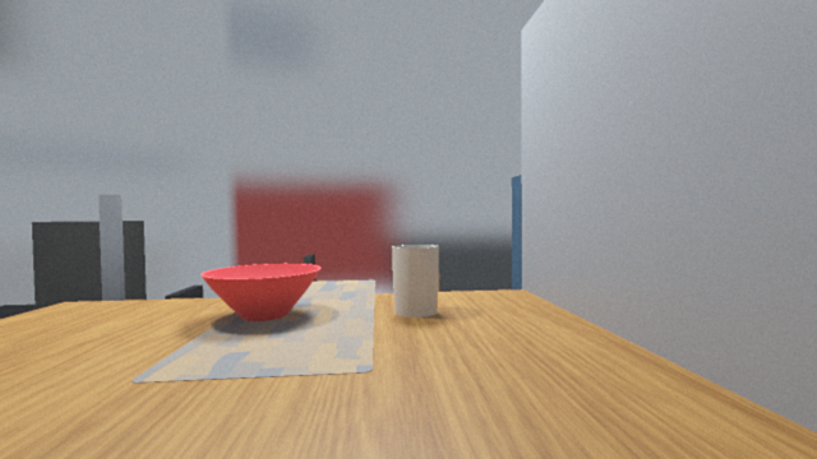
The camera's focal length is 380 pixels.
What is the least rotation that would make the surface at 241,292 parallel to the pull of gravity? approximately 35 degrees
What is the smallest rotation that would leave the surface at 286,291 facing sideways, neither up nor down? approximately 36 degrees
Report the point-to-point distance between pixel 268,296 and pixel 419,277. approximately 9.4 inches
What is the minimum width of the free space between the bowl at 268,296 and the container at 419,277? approximately 5.0 inches
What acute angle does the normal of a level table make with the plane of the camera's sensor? approximately 2 degrees
